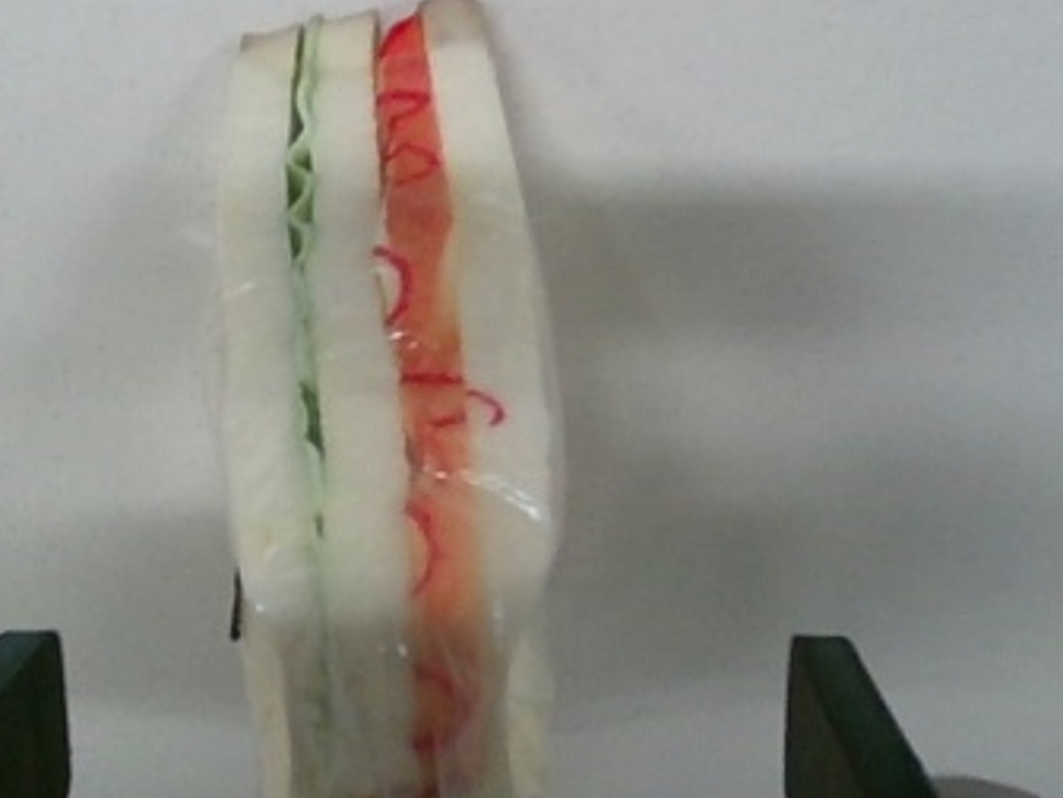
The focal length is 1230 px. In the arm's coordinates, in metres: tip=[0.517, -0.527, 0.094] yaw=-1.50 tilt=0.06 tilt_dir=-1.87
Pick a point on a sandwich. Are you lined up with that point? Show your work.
Sandwich: pixel (387, 470)
Spot straight below the gripper: (436, 645)
Gap right in the image ≈ -0.007 m
Gap up in the image ≈ 0.020 m
Image right, in the arm's axes = (cos(yaw), sin(yaw)) = (cos(-1.50), sin(-1.50)) = (0.071, -0.997)
Image up, in the arm's axes = (-sin(yaw), cos(yaw)) = (0.997, 0.071)
Move = gap right * image right + gap up * image up = -0.007 * (0.071, -0.997) + 0.020 * (0.997, 0.071) = (0.019, 0.008) m
New position = tip + move = (0.517, -0.527) + (0.019, 0.008) = (0.536, -0.519) m
Distance to move = sqrt(0.019^2 + 0.008^2) = 0.021 m
Lined up (within 0.02 m)? 0.021 >= 0.02, so no
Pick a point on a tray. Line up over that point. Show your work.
Tray: pixel (931, 280)
Spot straight below the gripper: (436, 645)
Gap right in the image ≈ 0.102 m
Gap up in the image ≈ 0.030 m
Image right, in the arm's axes = (cos(yaw), sin(yaw)) = (cos(-1.50), sin(-1.50)) = (0.071, -0.997)
Image up, in the arm's axes = (-sin(yaw), cos(yaw)) = (0.997, 0.071)
Move = gap right * image right + gap up * image up = 0.102 * (0.071, -0.997) + 0.030 * (0.997, 0.071) = (0.037, -0.100) m
New position = tip + move = (0.517, -0.527) + (0.037, -0.100) = (0.554, -0.627) m
Distance to move = sqrt(0.037^2 + (-0.100)^2) = 0.107 m
Lined up already (within 0.02 m)? 0.107 >= 0.02, so no
